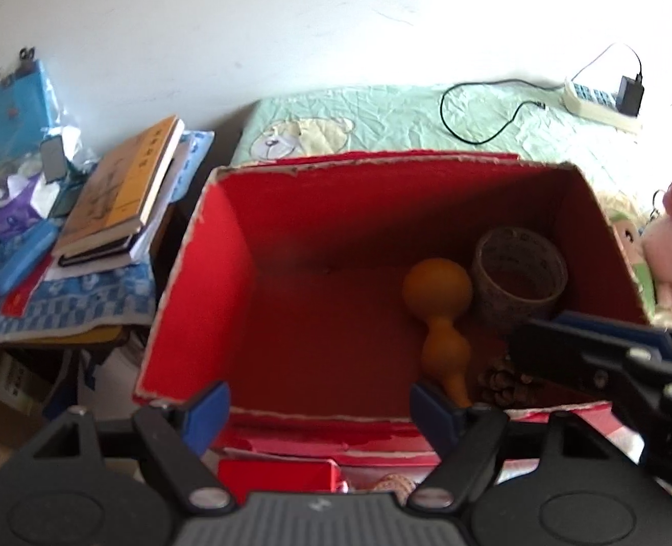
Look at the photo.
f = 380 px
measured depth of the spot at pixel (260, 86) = 0.642m
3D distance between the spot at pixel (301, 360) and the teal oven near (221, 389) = not in frame
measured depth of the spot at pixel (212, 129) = 0.710m
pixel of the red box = (209, 283)
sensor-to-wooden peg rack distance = wooden peg rack not visible
